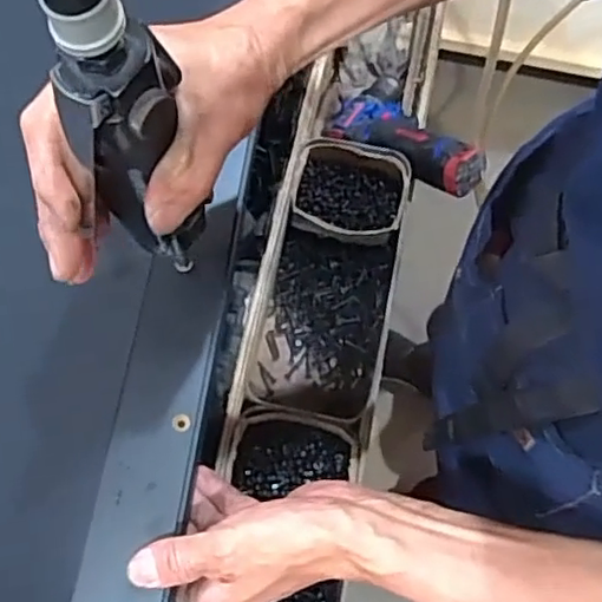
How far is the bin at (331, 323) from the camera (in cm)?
79.7
